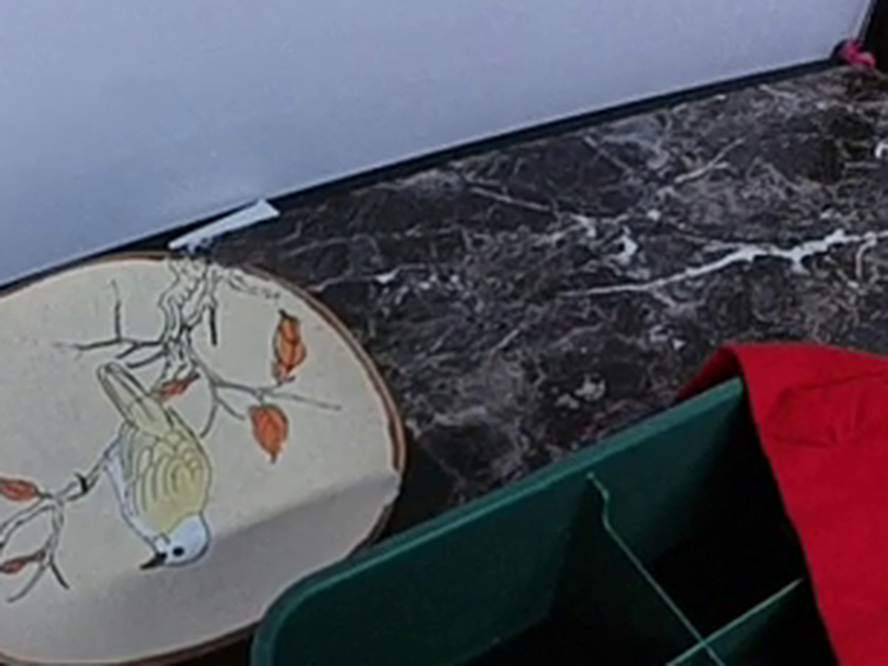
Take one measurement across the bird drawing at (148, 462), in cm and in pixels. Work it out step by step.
Physical size ≈ 3.8 cm
Endpoints: (110, 479), (201, 441)
Apparent size = √((201 − 110)² + (479 − 441)²) = 99 px
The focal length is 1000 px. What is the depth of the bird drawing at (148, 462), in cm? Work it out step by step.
Depth = focal length × physical size / apparent size = 1000 × 3.8 / 99 = 38.4 cm
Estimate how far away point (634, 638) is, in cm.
29.1
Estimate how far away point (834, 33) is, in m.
0.706
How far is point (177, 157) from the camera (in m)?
0.484
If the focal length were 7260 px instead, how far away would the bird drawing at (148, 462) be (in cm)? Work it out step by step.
Depth = focal length × physical size / apparent size = 7260 × 3.8 / 99 = 278.7 cm
